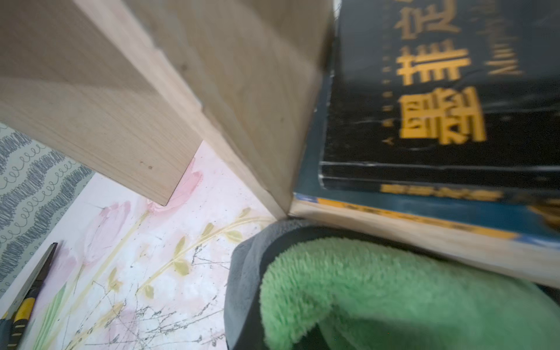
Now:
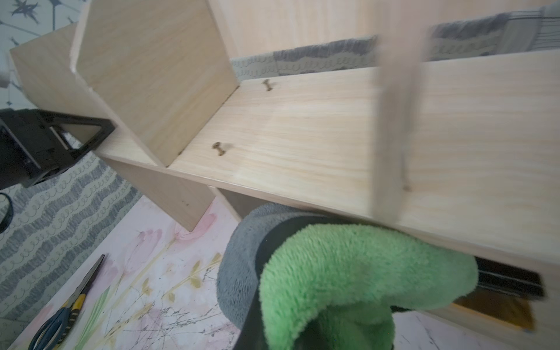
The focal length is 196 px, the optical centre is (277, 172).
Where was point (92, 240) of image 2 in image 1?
[45, 225]
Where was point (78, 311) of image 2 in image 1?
[25, 321]
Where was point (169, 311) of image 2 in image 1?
[147, 312]
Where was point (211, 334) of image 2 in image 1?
[211, 343]
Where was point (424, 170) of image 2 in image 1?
out of view
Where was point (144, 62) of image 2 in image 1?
out of view
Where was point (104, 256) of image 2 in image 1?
[57, 245]
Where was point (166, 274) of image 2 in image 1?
[140, 260]
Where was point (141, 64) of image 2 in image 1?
out of view
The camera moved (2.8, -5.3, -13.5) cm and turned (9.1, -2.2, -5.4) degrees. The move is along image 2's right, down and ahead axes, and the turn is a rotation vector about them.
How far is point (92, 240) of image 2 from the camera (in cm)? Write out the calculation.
In image 1: (45, 225)
Lens distortion: small
Corrected for the turn = (45, 225) rotated by (-9.1, 2.2, 5.4) degrees = (47, 234)
Parallax in x = 47 - 92 = -45 px
Pixels from centre = 47 - 277 = -230 px
Depth = (focal length * move right - pixels from centre * move ahead) / parallax = (196 * 2.8 - (-230) * (-13.5)) / (-45) = (548.8 - 3105) / (-45) = -2556.2 / (-45) = 56.8 cm
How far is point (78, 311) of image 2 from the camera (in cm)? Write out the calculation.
In image 1: (25, 321)
Lens distortion: small, but non-square pixels can throw off triangulation
Depth by eye ~ 41.1 cm
